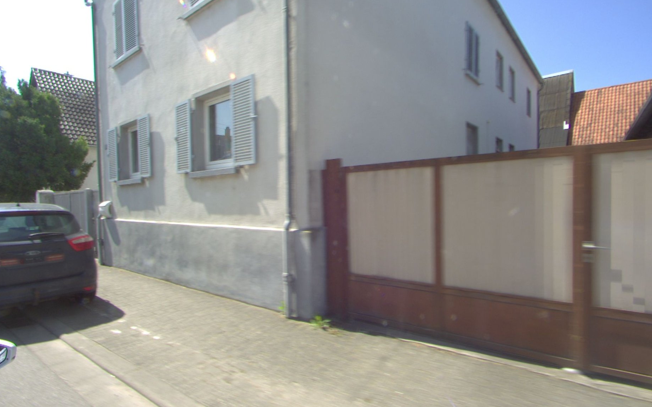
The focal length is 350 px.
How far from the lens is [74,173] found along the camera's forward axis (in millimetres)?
16508

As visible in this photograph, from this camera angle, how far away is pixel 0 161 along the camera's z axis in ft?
46.0

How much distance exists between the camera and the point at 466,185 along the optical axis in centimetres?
344

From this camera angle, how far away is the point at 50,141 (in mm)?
14852

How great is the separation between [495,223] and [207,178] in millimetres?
4304

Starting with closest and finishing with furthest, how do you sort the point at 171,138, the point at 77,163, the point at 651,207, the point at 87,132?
1. the point at 651,207
2. the point at 171,138
3. the point at 77,163
4. the point at 87,132

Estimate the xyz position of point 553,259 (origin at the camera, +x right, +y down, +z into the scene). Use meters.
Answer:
(1.96, 0.47, 2.99)

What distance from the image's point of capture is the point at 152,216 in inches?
278

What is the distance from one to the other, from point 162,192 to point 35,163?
38.4ft

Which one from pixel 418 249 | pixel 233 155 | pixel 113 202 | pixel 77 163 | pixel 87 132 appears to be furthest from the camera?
pixel 87 132

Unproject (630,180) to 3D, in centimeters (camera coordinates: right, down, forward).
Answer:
(236, -17, 270)

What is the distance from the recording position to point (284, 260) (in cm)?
448

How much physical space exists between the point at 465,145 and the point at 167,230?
698 cm

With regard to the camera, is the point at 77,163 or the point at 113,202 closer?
the point at 113,202

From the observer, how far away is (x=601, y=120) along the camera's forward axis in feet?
77.6

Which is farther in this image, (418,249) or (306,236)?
(306,236)

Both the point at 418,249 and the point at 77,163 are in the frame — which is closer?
the point at 418,249

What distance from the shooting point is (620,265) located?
9.07ft

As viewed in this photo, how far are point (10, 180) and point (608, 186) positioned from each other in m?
19.1

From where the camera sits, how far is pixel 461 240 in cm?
348

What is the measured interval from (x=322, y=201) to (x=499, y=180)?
6.82 feet

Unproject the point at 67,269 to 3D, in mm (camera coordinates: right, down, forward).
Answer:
(-3695, 913, 4934)

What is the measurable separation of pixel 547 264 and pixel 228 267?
4.12 metres
